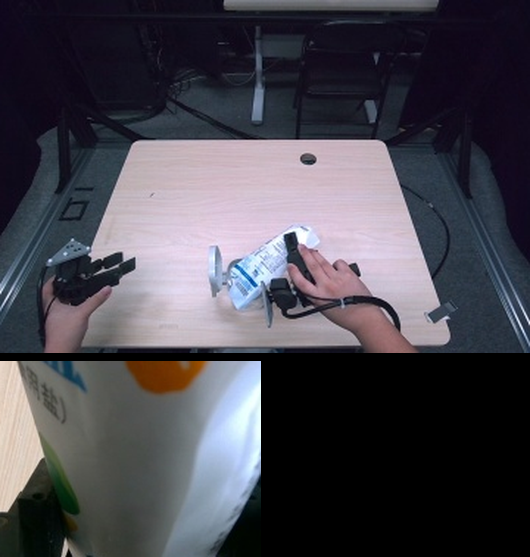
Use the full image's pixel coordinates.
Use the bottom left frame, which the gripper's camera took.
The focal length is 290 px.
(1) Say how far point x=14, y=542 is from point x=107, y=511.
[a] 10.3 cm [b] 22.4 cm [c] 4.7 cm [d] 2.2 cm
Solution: d
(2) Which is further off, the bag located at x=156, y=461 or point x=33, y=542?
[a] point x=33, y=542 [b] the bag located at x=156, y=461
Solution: a
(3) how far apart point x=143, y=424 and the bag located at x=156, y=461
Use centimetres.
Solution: 0.8 cm
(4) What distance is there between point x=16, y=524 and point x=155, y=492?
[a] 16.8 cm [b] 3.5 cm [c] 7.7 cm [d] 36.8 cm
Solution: b
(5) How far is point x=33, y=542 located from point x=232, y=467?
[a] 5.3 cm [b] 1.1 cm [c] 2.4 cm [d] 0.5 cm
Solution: a
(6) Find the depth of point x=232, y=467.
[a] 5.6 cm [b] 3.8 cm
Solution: a
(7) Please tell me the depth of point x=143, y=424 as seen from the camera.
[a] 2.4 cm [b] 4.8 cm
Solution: b
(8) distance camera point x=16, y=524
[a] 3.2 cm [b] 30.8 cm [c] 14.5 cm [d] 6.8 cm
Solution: d
